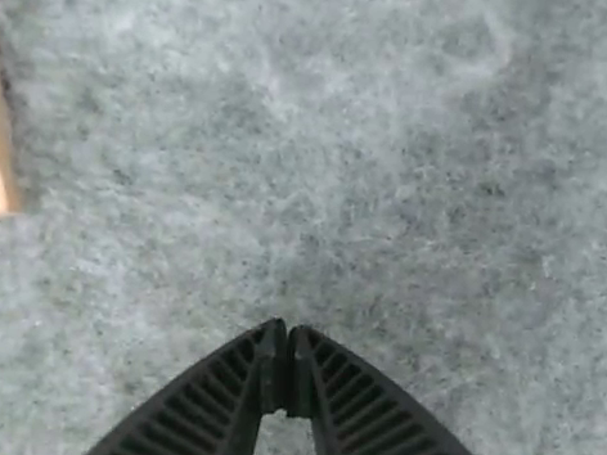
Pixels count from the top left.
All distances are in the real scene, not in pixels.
the point at (297, 138) ↔ the point at (175, 66) distance - 1.3 inches.
the point at (540, 157) z-depth - 5.6 inches.
the point at (475, 279) to the point at (540, 157) dist - 1.4 inches.
the point at (372, 347) z distance from camera - 5.4 inches.
depth reading for the point at (297, 138) - 5.4 inches.
distance from the point at (416, 433) to the point at (372, 347) - 1.8 inches.
the point at (175, 66) vs the point at (416, 433) nearer camera - The point at (416, 433).
the point at (30, 279) depth - 5.2 inches.
